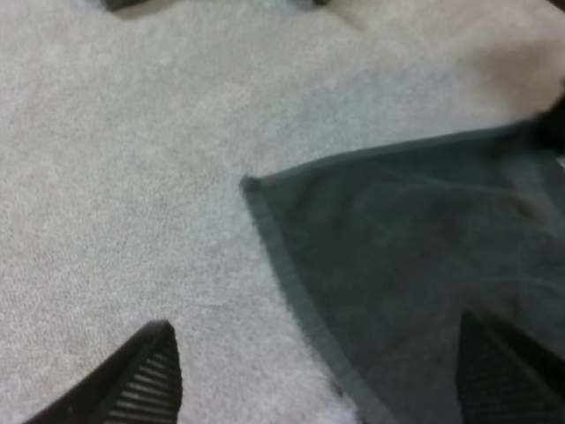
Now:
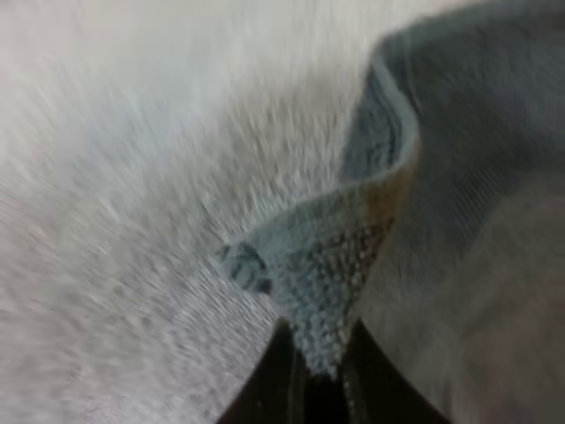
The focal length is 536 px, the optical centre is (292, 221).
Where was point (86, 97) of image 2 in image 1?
[224, 37]
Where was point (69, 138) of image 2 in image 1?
[208, 54]
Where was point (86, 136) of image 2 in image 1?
[219, 56]
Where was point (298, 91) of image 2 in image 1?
[357, 65]
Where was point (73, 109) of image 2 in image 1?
[215, 41]
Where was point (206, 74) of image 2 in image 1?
[299, 43]
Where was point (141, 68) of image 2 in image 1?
[261, 31]
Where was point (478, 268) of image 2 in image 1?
[470, 179]
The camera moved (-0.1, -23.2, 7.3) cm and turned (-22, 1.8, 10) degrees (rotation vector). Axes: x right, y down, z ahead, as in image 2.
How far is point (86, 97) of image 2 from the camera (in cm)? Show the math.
Match in image 1: (224, 37)
Lens distortion: small
With the camera's turn undone = (224, 37) rotated by (22, -1.8, -10) degrees = (128, -223)
Disparity in y = -223 − 97 = -320 px
Pixels from centre = -223 − 221 = -444 px
Depth = (focal length × move down − pixels from centre × move ahead) / disparity = (536 × (-23.2) − (-444) × 7.3) / (-320) = (-12435.2 − (-3241.2)) / (-320) = -9194 / (-320) = 28.7 cm
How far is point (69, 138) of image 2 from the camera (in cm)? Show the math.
Match in image 1: (208, 54)
Lens distortion: small
With the camera's turn undone = (208, 54) rotated by (22, -1.8, -10) degrees = (114, -194)
Disparity in y = -194 − 138 = -332 px
Pixels from centre = -194 − 221 = -415 px
Depth = (focal length × move down − pixels from centre × move ahead) / disparity = (536 × (-23.2) − (-415) × 7.3) / (-332) = (-12435.2 − (-3029.5)) / (-332) = -9405.7 / (-332) = 28.3 cm
